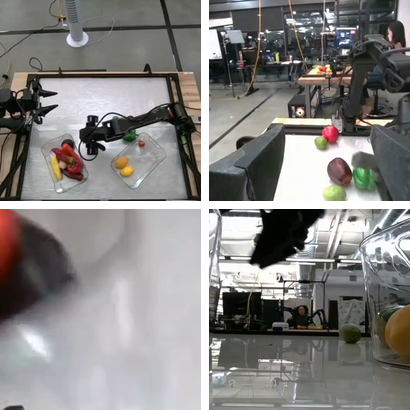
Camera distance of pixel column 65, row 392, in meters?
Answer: 0.226 metres from the camera.
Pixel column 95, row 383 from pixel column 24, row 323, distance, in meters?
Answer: The distance is about 0.053 metres.
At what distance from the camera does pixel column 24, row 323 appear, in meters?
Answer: Close to 0.238 metres.
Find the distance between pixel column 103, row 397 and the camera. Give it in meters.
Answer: Its depth is about 0.230 metres.
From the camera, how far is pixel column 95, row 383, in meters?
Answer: 0.232 metres, roughly.
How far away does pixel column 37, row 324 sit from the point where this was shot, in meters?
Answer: The camera is 0.239 metres from pixel column 37, row 324.
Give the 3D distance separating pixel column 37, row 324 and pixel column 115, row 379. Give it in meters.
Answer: Roughly 0.054 metres in a straight line.
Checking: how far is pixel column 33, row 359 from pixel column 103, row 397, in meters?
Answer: Roughly 0.044 metres.
